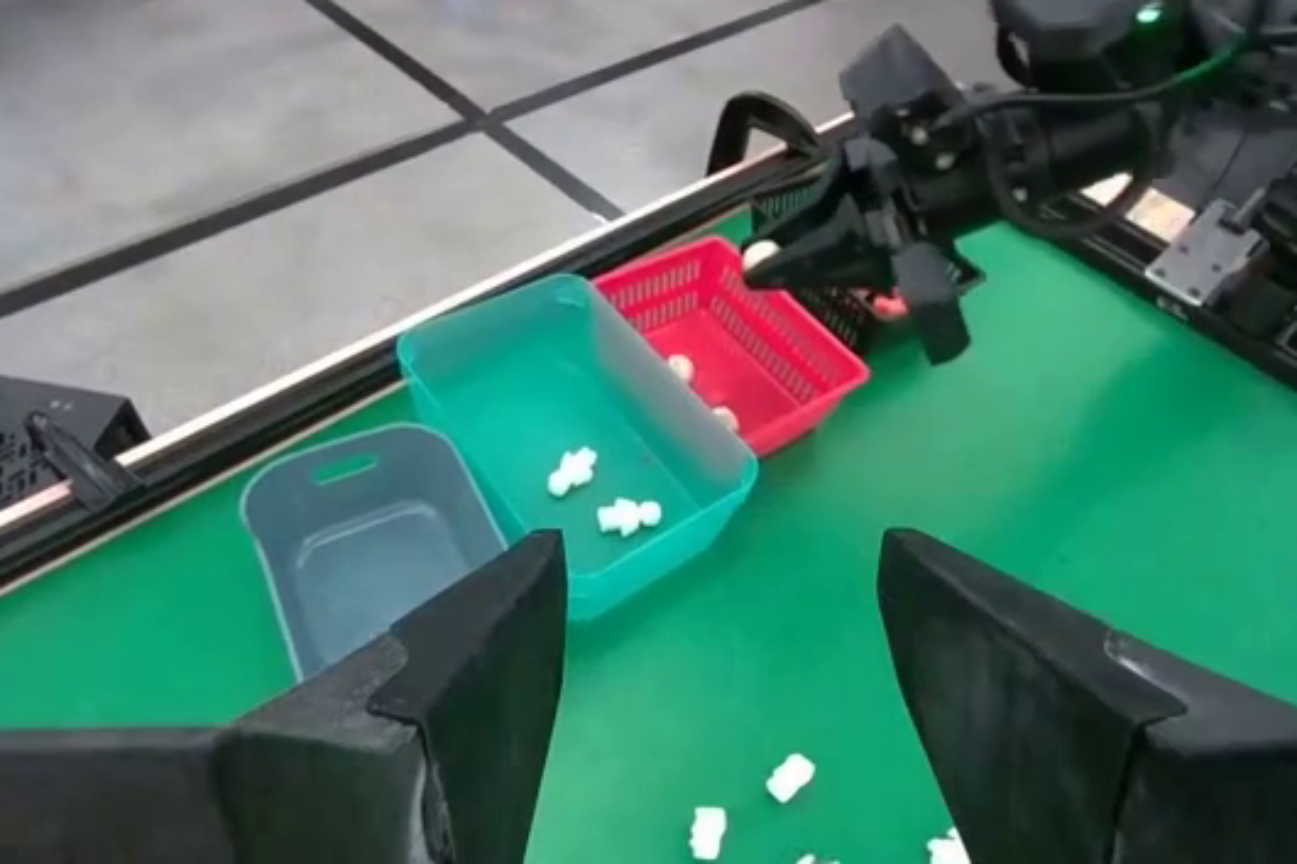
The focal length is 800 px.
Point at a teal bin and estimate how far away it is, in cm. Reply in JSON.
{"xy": [537, 375], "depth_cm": 51.6}
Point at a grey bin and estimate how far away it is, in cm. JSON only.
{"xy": [363, 510], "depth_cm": 43.0}
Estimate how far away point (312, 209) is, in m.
1.912
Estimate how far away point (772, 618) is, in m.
0.438
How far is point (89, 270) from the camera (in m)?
1.681
